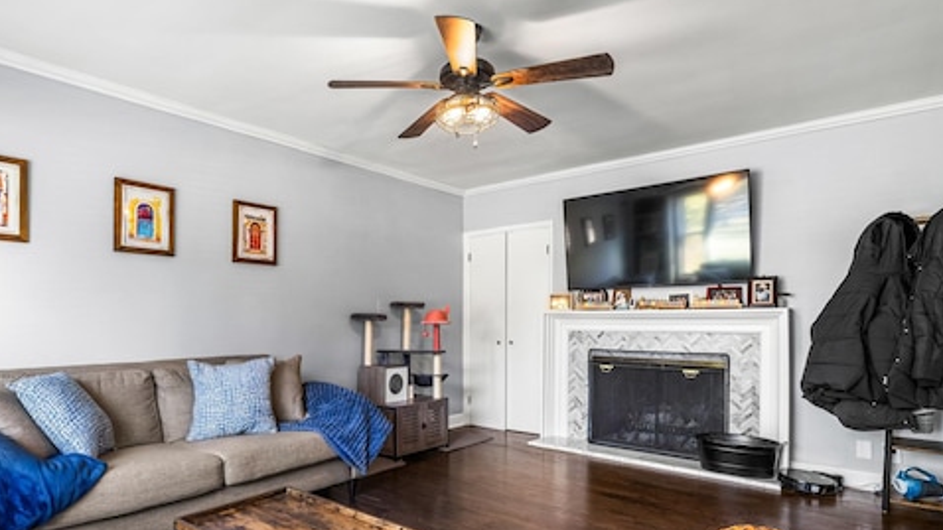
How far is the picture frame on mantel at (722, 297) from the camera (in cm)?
418.2
